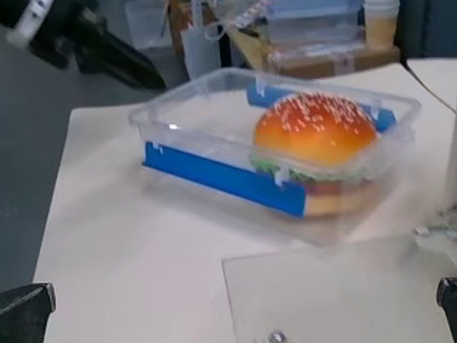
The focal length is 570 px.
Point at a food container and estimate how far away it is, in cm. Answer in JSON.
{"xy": [196, 156], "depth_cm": 40.9}
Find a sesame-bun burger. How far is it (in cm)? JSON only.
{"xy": [316, 129], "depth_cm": 38.8}
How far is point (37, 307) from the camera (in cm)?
9.5
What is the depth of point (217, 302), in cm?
35.6
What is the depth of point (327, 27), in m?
1.158
